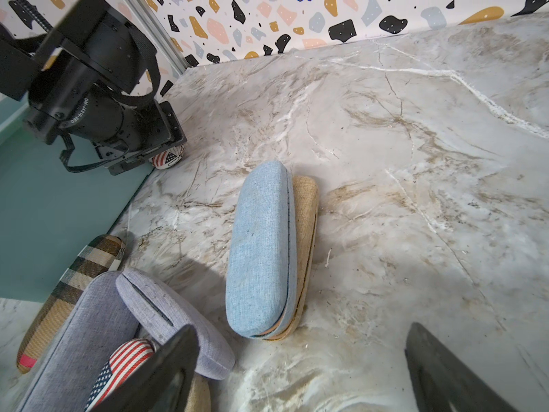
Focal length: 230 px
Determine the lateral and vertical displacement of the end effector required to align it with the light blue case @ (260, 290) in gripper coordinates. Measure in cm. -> 3.2 left, 4.2 down
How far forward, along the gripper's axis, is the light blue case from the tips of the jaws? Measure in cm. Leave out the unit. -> 6.3
